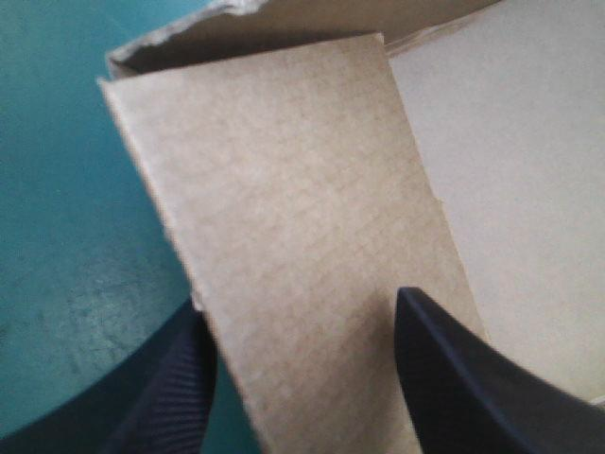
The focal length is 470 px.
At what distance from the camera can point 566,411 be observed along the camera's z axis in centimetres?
6.6

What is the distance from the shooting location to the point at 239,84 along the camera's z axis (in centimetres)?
10.3

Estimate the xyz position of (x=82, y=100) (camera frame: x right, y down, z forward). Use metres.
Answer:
(-0.088, -0.042, 0.193)

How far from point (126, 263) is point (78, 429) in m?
0.139

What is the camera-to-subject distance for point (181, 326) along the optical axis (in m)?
0.098

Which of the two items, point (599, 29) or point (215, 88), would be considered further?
point (599, 29)

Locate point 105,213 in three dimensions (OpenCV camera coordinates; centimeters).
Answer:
(-8.1, 0.4, 19.8)

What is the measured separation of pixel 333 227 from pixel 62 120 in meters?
0.135

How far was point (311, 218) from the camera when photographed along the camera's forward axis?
0.373ft

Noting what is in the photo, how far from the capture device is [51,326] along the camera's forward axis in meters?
0.199

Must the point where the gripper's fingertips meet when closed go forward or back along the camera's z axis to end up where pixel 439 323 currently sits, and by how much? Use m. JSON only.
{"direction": "back", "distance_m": 0.024}

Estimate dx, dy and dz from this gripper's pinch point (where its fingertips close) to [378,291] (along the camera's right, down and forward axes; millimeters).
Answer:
(21, -7, 10)

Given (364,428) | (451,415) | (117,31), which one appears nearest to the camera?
(451,415)

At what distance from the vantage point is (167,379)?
0.082 metres

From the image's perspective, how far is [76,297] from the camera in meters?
0.199

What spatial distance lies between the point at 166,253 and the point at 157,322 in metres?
0.031

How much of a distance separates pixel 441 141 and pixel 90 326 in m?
0.169

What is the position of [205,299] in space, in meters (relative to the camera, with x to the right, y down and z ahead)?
(-0.017, 0.018, 0.087)

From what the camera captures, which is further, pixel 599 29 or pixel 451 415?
pixel 599 29

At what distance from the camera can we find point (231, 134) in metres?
0.099

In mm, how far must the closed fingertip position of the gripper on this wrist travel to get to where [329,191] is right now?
35

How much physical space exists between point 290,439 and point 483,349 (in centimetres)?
4.3

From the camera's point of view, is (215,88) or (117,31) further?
(117,31)

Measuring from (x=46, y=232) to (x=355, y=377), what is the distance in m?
0.149

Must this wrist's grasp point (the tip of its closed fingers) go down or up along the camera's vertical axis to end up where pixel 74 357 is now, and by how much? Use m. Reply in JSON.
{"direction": "down", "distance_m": 0.034}

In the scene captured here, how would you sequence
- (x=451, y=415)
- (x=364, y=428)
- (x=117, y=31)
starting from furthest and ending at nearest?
1. (x=117, y=31)
2. (x=364, y=428)
3. (x=451, y=415)

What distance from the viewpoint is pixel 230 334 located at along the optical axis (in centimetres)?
9.0
